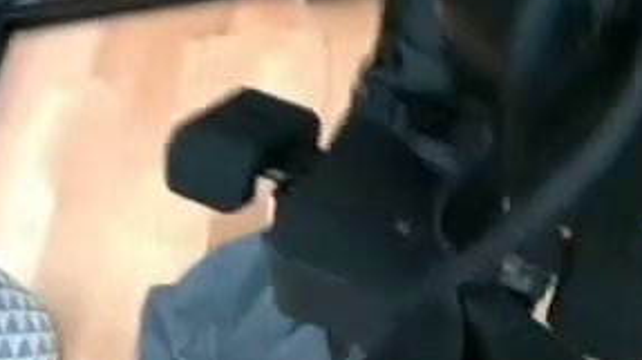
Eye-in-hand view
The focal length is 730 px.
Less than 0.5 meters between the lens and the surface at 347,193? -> yes
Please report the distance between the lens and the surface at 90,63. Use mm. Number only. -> 735
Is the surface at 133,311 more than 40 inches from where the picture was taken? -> no
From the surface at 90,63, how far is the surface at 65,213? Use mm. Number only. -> 176
